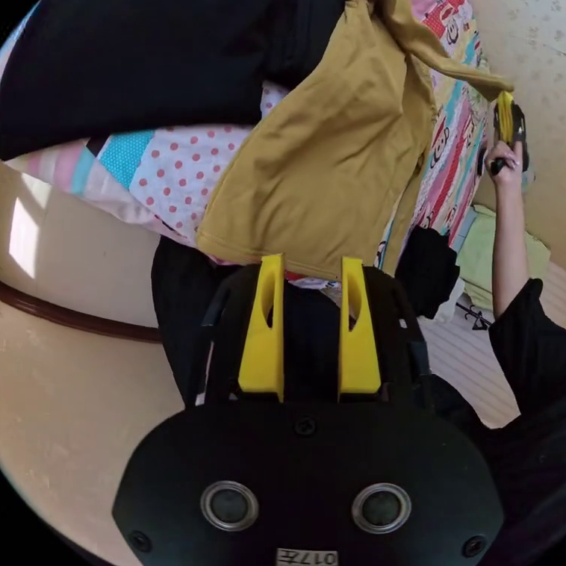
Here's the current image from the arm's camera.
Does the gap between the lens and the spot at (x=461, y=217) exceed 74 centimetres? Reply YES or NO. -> YES.
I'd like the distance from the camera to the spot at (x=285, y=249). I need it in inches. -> 12.4
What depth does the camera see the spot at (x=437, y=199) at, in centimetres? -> 64.9
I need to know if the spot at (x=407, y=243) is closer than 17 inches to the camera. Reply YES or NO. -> NO.
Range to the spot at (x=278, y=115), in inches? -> 7.2
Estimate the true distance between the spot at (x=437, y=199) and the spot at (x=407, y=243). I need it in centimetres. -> 27.4
